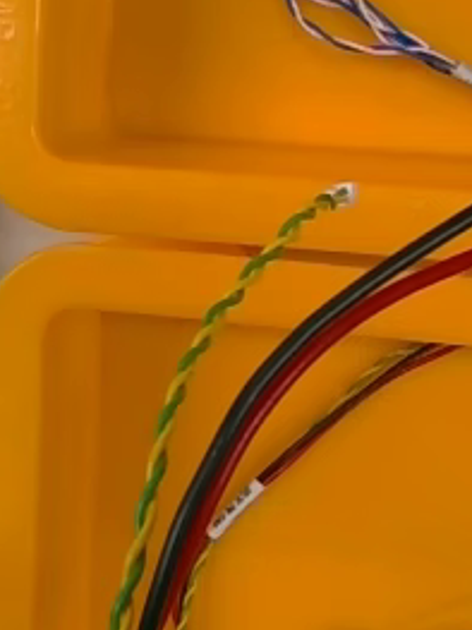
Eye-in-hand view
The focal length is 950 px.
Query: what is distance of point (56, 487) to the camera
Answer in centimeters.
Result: 24.0 centimeters
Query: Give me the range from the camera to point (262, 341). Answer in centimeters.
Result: 27.8 centimeters
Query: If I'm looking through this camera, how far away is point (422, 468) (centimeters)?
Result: 28.4 centimeters
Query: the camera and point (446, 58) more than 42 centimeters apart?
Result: No
